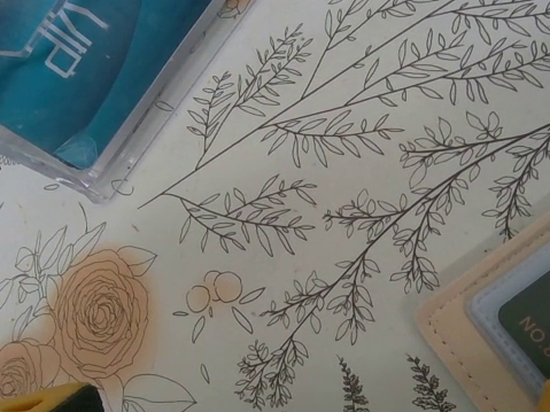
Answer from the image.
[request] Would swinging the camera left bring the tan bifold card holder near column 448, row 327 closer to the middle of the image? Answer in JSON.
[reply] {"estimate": "no"}
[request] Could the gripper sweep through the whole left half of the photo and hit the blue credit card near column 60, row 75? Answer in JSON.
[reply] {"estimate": "yes"}
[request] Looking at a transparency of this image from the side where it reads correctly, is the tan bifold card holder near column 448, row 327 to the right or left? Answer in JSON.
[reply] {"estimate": "right"}
